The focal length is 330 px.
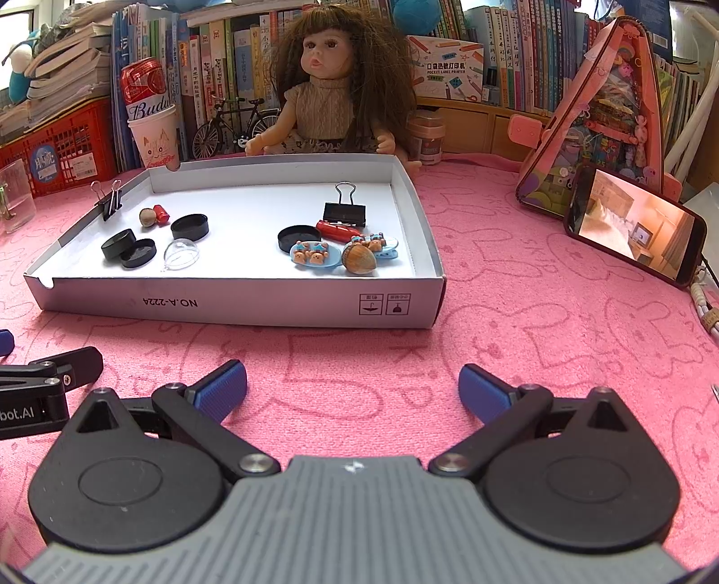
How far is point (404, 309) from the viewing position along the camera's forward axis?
17.8 cm

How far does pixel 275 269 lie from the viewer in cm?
23.2

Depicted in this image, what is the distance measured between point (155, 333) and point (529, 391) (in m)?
0.19

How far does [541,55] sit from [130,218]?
0.64 metres

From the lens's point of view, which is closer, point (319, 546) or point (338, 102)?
point (319, 546)

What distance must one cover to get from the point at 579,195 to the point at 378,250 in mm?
226

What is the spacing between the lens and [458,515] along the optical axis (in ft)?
0.14

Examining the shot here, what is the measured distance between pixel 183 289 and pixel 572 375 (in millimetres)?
225

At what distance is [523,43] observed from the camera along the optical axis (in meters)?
0.38

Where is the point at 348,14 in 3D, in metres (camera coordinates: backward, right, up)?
(-0.286, -0.009, 0.307)

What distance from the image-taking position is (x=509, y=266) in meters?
0.24

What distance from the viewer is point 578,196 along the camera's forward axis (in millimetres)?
278

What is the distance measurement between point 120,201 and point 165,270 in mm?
153

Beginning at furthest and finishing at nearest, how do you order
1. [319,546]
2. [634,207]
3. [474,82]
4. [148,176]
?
[474,82] > [148,176] > [634,207] > [319,546]

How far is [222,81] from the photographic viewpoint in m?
0.43

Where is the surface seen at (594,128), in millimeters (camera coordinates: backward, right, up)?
(-258, 252, 167)

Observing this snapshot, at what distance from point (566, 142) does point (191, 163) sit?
0.42 meters

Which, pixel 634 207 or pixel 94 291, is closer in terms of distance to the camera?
pixel 94 291

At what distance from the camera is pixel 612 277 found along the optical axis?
9.28 inches

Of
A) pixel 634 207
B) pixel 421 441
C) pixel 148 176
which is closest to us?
pixel 421 441

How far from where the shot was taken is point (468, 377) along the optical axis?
133 millimetres

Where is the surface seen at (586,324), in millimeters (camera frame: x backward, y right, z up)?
(-190, 159, -26)

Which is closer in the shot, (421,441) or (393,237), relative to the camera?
(421,441)
